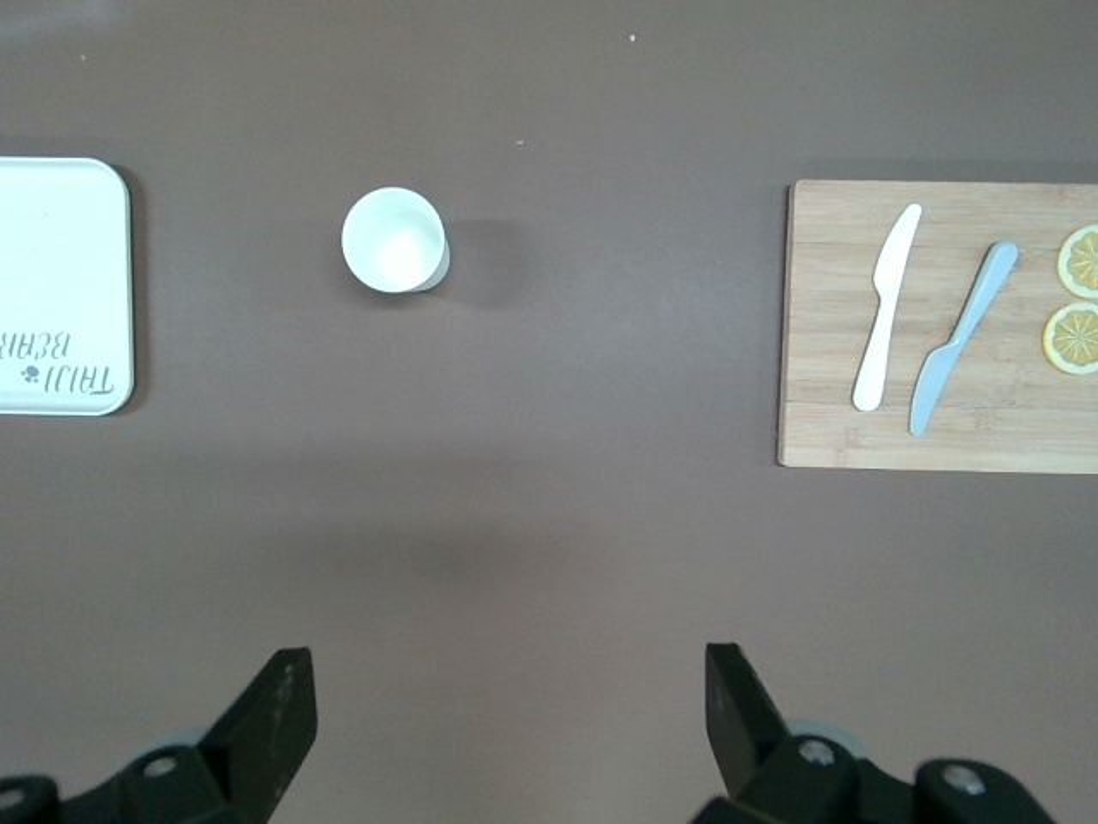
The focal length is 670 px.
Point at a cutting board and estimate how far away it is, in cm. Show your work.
Location: (935, 327)
Endpoints: (937, 470), (942, 183)
Size in pixels = √((942 − 937)² + (470 − 183)²) = 287 px
Physical size ≈ 23.7 cm
Distance from the camera = focal length × physical size / size in pixels = 670 × 23.7 / 287 = 55.3 cm
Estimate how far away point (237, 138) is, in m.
0.566
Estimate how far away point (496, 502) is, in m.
0.580
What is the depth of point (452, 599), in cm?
58.7
